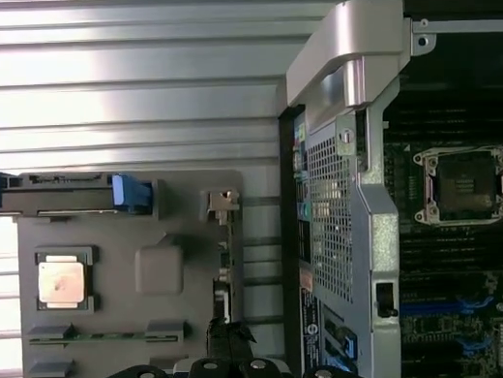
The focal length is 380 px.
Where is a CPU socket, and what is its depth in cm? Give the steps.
Location: (466, 177)
Edge pixels: (462, 147), (464, 224)
Size in pixels = √((464 - 462)² + (224 - 147)²) = 77 px
Real size ≈ 7.4 cm
Depth = focal length · real size / size in pixels = 380 · 7.4 / 77 = 36.5 cm
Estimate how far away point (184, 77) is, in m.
0.375
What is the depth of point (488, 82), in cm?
34.7
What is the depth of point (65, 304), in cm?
35.6
